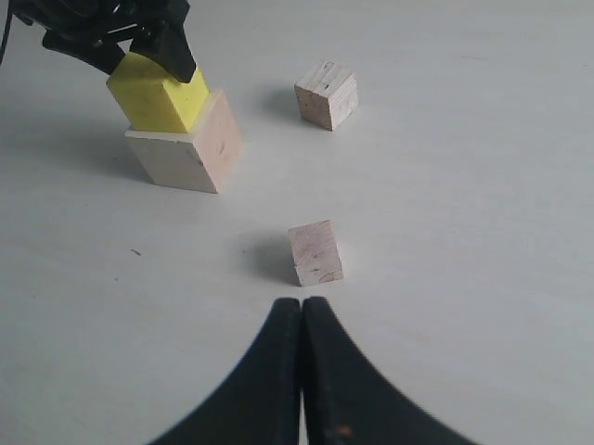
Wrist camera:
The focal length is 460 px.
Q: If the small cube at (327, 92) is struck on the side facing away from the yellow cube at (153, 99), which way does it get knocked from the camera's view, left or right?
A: left
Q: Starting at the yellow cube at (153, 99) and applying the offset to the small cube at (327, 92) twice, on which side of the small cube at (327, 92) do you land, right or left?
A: right
